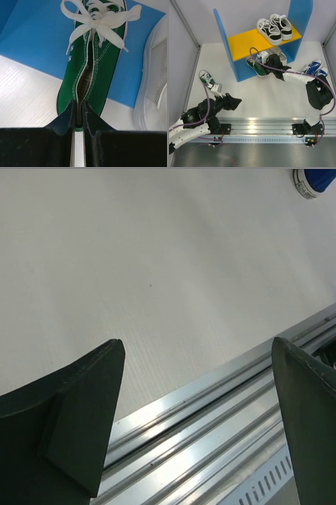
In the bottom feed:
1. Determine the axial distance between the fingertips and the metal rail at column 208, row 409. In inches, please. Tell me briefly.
Approximately 3 inches.
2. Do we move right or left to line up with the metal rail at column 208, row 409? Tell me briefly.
Looks like right.
